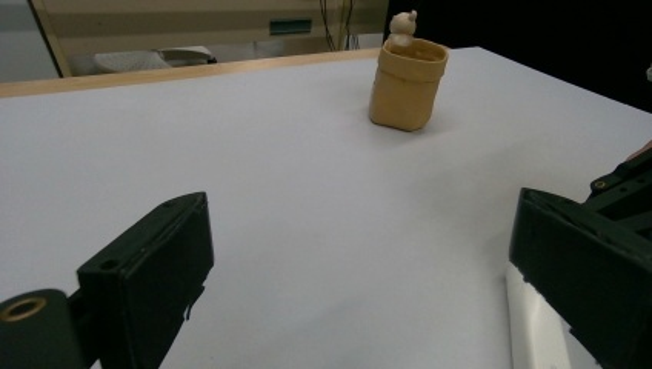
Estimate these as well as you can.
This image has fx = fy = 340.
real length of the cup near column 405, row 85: 0.100 meters
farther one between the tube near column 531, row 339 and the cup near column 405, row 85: the cup
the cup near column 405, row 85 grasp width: 0.060 meters
